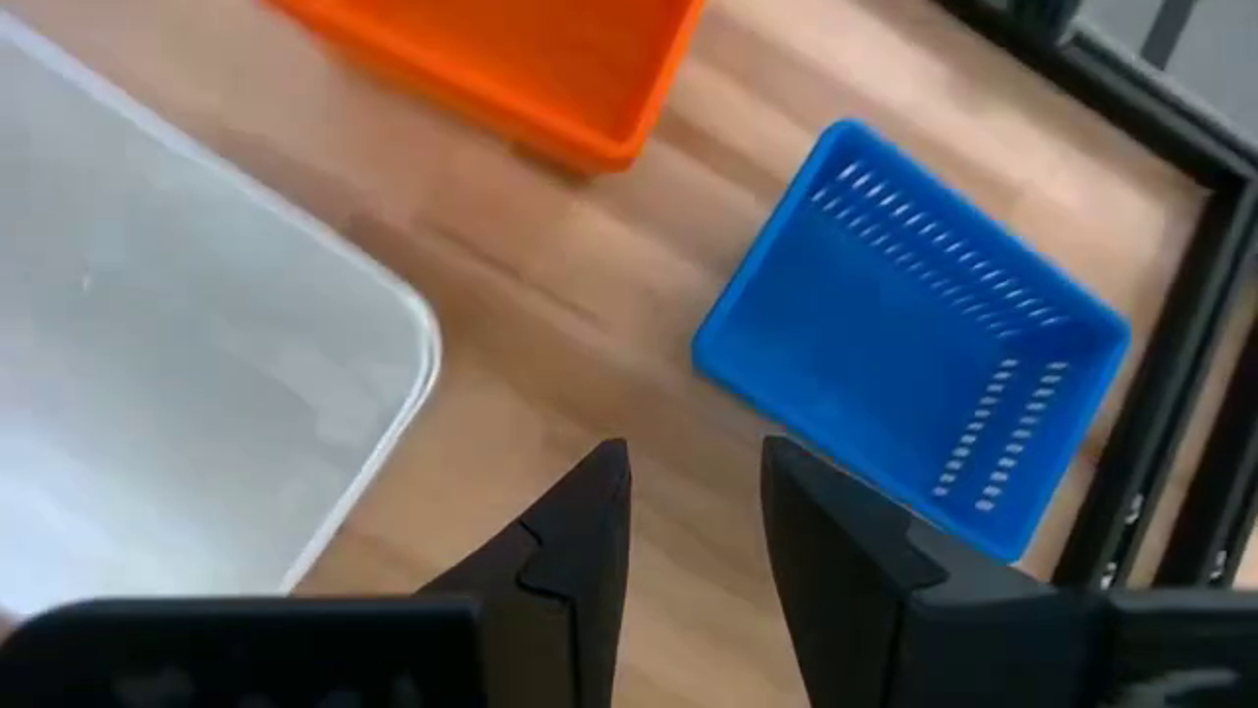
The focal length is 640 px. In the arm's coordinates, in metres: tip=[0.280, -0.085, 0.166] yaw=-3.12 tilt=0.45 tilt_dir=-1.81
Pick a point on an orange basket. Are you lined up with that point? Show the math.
Orange basket: at (553, 67)
Going straight down, the gripper lands at: (614, 428)
Gap right in the picture ≈ -0.029 m
Gap up in the picture ≈ 0.164 m
Picture right, in the arm's axes = (cos(yaw), sin(yaw)) = (cos(-3.12), sin(-3.12)) = (-1.000, -0.022)
Picture up, in the arm's axes = (-sin(yaw), cos(yaw)) = (0.022, -1.000)
Move = gap right · picture right + gap up · picture up = -0.029 · (-1.000, -0.022) + 0.164 · (0.022, -1.000) = (0.033, -0.163) m
New position = tip + move = (0.280, -0.085) + (0.033, -0.163) = (0.313, -0.248) m
Length of the move = √(0.033² + (-0.163)²) = 0.166 m
Lined up (within 0.02 m)? 0.166 ≥ 0.02, so no
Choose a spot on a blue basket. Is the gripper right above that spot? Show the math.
Blue basket: at (897, 331)
Going straight down, the gripper lands at: (614, 428)
Gap right in the picture ≈ 0.136 m
Gap up in the picture ≈ 0.046 m
Picture right, in the arm's axes = (cos(yaw), sin(yaw)) = (cos(-3.12), sin(-3.12)) = (-1.000, -0.022)
Picture up, in the arm's axes = (-sin(yaw), cos(yaw)) = (0.022, -1.000)
Move = gap right · picture right + gap up · picture up = 0.136 · (-1.000, -0.022) + 0.046 · (0.022, -1.000) = (-0.135, -0.049) m
New position = tip + move = (0.280, -0.085) + (-0.135, -0.049) = (0.145, -0.134) m
Length of the move = √((-0.135)² + (-0.049)²) = 0.144 m
Lined up (within 0.02 m)? 0.144 ≥ 0.02, so no
